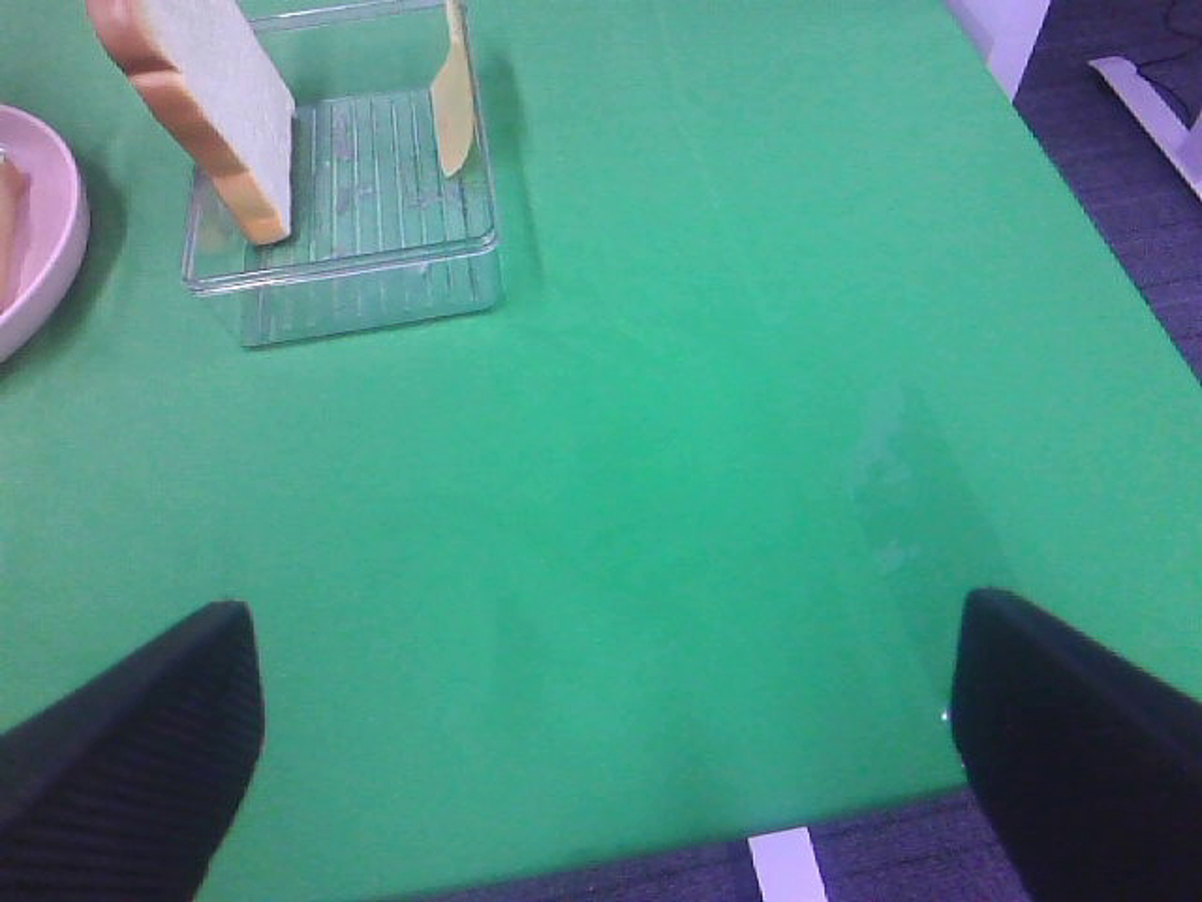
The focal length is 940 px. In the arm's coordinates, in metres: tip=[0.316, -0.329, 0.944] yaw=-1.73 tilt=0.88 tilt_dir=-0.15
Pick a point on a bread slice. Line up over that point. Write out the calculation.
Bread slice: pixel (190, 55)
Where the gripper would land: (596, 835)
Gap right in the picture ≈ -0.165 m
Gap up in the picture ≈ 0.292 m
Picture right, in the arm's axes = (cos(yaw), sin(yaw)) = (cos(-1.73), sin(-1.73)) = (-0.159, -0.987)
Picture up, in the arm's axes = (-sin(yaw), cos(yaw)) = (0.987, -0.159)
Move = gap right · picture right + gap up · picture up = -0.165 · (-0.159, -0.987) + 0.292 · (0.987, -0.159) = (0.314, 0.116) m
Target = tip + move = (0.316, -0.329) + (0.314, 0.116) = (0.630, -0.213) m
Distance to move = √(0.314² + 0.116²) = 0.335 m
Already lined up (within 0.02 m)? 0.335 ≥ 0.02, so no
